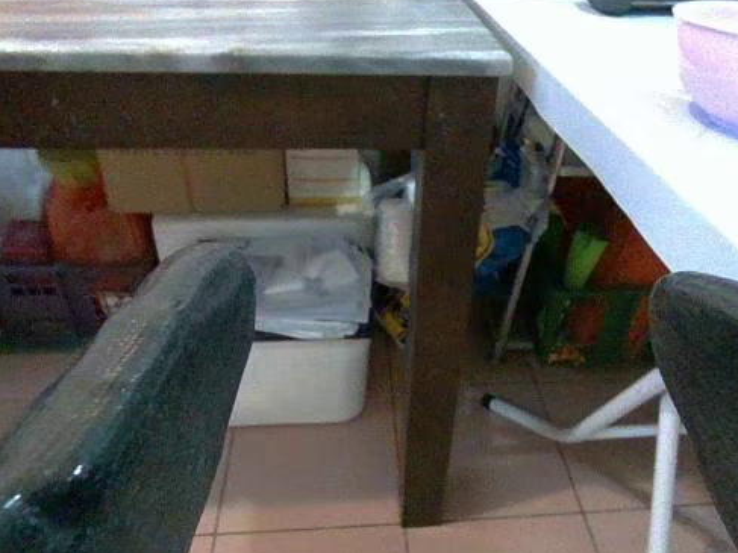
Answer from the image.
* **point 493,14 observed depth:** 64.8 centimetres
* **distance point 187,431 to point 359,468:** 95.8 centimetres
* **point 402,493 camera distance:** 86.8 centimetres
